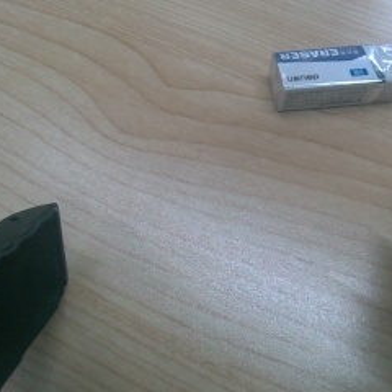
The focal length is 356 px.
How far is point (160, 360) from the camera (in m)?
0.09
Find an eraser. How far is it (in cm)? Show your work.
Location: (340, 75)
Edges: (337, 46), (342, 105)
Apparent size = √((342 − 337)² + (105 − 46)²) = 59 px
Real size ≈ 2.0 cm
Depth = focal length × real size / apparent size = 356 × 2.0 / 59 = 12.1 cm
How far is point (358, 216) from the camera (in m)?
0.10
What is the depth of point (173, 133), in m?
0.12
